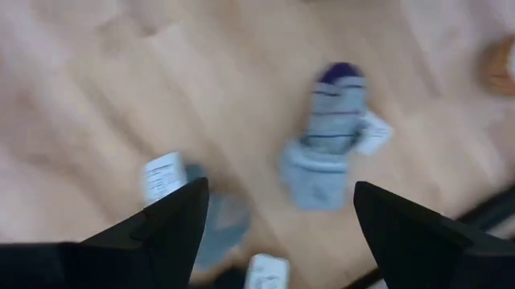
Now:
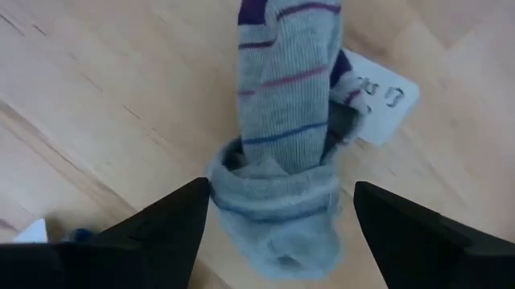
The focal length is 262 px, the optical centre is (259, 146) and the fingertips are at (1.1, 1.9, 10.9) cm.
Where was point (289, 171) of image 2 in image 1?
[330, 152]
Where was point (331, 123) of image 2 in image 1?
[353, 136]
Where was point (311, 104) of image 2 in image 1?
[348, 126]
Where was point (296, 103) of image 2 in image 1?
[341, 123]
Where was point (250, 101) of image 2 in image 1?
[320, 118]
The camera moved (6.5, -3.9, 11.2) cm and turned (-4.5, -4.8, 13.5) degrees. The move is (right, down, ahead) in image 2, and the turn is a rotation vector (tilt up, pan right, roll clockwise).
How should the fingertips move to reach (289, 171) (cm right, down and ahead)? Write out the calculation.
Same point in image 1: (330, 152)
Lens distortion: small
With the camera's turn undone = (330, 152) rotated by (4.5, 4.8, -13.5) degrees = (351, 112)
Shift in x = 351 - 289 = 62 px
Pixels from centre = 351 - 259 = 92 px
Depth = (focal length * move right - pixels from centre * move ahead) / shift = (262 * 6.5 - 92 * 11.2) / 62 = (1703 - 1030.4) / 62 = 672.6 / 62 = 10.8 cm
Right of the camera = (x - centre x) * depth / focal length = (289 - 259) * 10.8 / 262 = 1.2 cm
Down from the camera = (y - centre y) * depth / focal length = (171 - 146) * 10.8 / 262 = 1.0 cm
Offset = (right, down, depth) - fingertips = (1.2, 1.0, 10.8) - (1.1, 1.9, 10.9) = (0.1, -0.9, -0.1) cm
Would the fingertips close on that exact spot? yes
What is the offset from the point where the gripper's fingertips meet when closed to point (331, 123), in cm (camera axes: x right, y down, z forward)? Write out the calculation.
Same point in image 1: (353, 136)
Lens distortion: too large to triangulate
Depth: about 10.8 cm
Right of the camera = (x - centre x) * depth / focal length = (331 - 259) * 10.8 / 262 = 3.0 cm
Down from the camera = (y - centre y) * depth / focal length = (123 - 146) * 10.8 / 262 = -0.9 cm
Offset = (right, down, depth) - fingertips = (3.0, -0.9, 10.8) - (1.1, 1.9, 10.9) = (1.9, -2.8, -0.1) cm
Would the fingertips close on that exact spot? no
